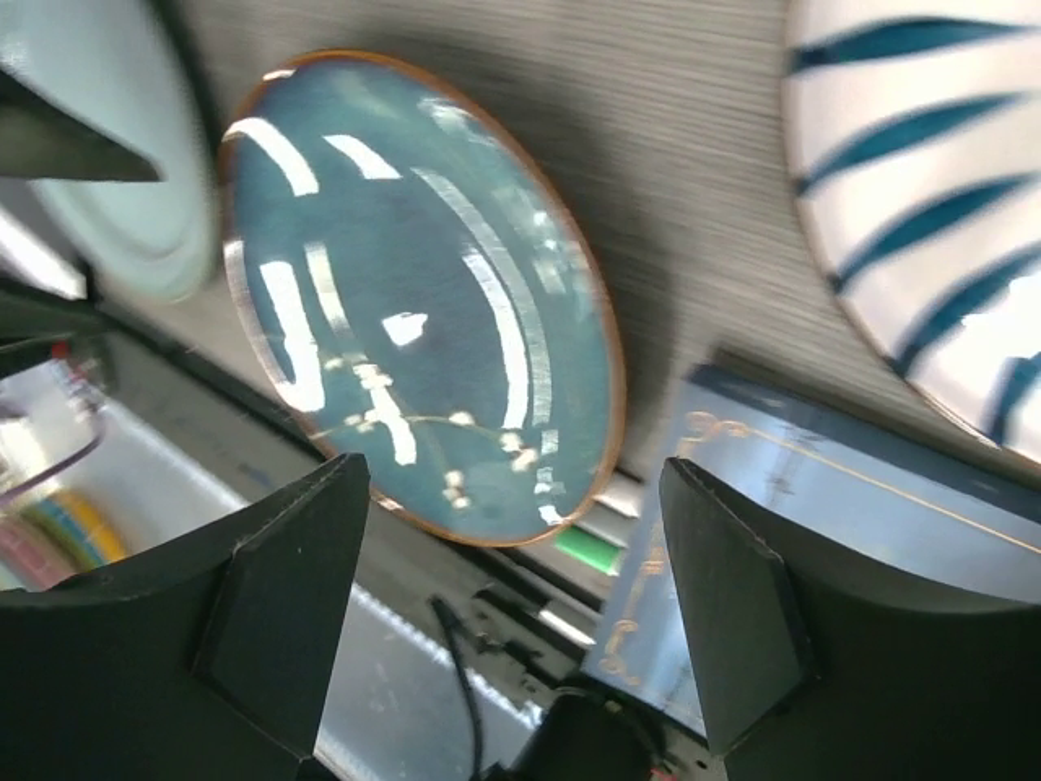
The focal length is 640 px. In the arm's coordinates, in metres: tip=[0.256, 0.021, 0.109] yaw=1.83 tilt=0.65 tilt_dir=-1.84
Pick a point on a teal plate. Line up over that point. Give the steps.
Teal plate: pixel (415, 293)
Spot straight below the gripper: (674, 314)
Gap right in the picture ~ -0.119 m
Gap up in the picture ~ -0.020 m, after correcting for the viewing angle (in raw pixels, the point is above the landing spot)
Picture right, in the arm's axes = (cos(yaw), sin(yaw)) = (cos(1.83), sin(1.83)) = (-0.256, 0.967)
Picture up, in the arm's axes = (-sin(yaw), cos(yaw)) = (-0.967, -0.256)
Move = gap right * picture right + gap up * picture up = -0.119 * (-0.256, 0.967) + (-0.020) * (-0.967, -0.256) = (0.050, -0.110) m
Goal = tip + move = (0.256, 0.021) + (0.050, -0.110) = (0.306, -0.089) m
Distance to move = sqrt(0.050**2 + (-0.110)**2) = 0.121 m
Lined up to begin with (within 0.02 m)? 0.121 >= 0.02, so no
